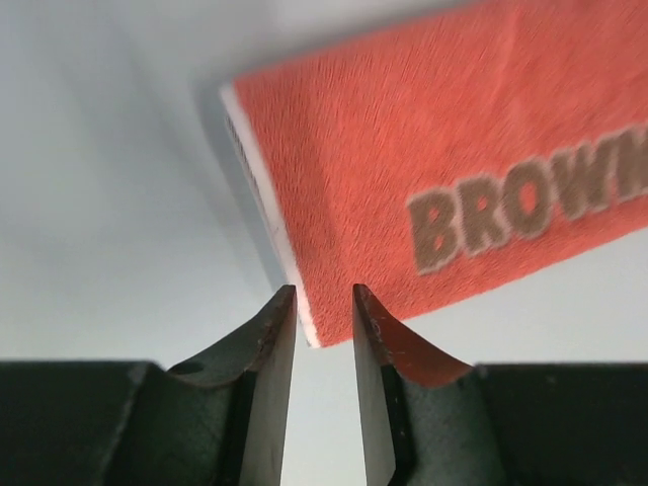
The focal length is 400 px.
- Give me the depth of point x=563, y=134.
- 0.182 m.
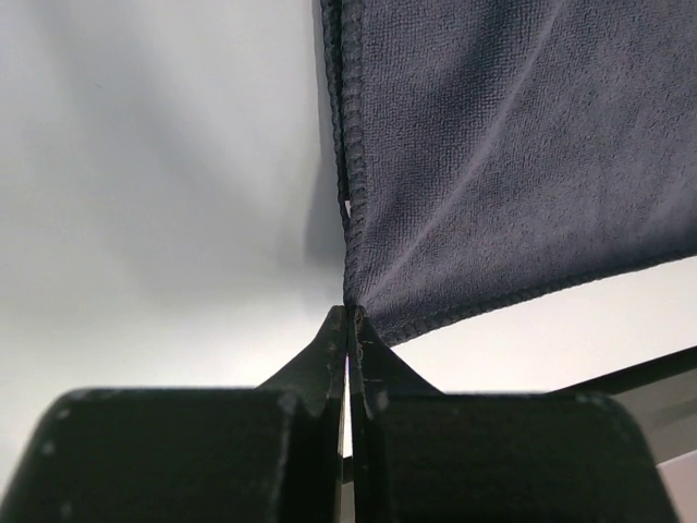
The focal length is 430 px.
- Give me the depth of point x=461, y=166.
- 0.153 m.
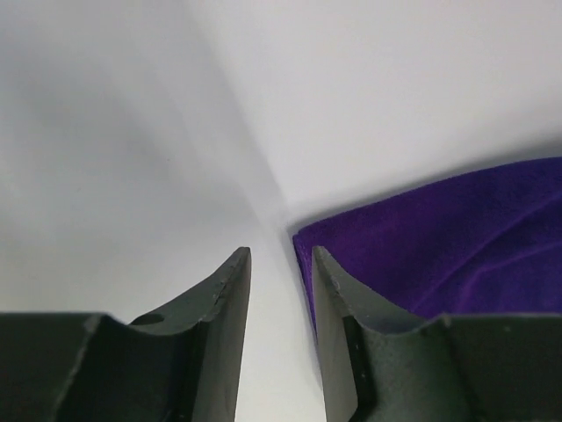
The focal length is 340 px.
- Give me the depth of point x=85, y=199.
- 0.173 m.
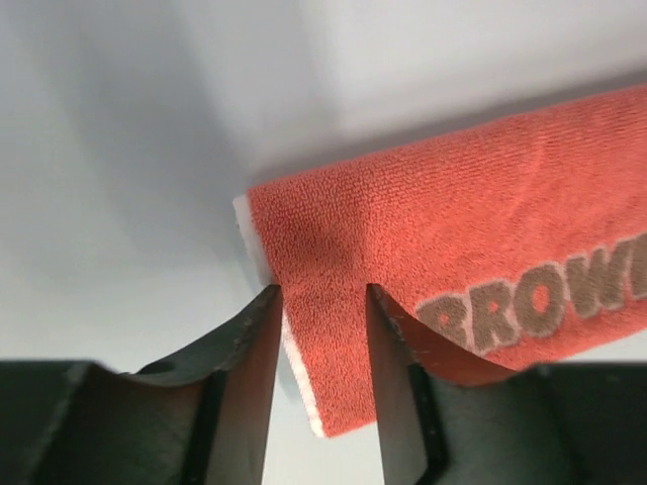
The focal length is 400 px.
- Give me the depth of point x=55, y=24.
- 0.113 m.
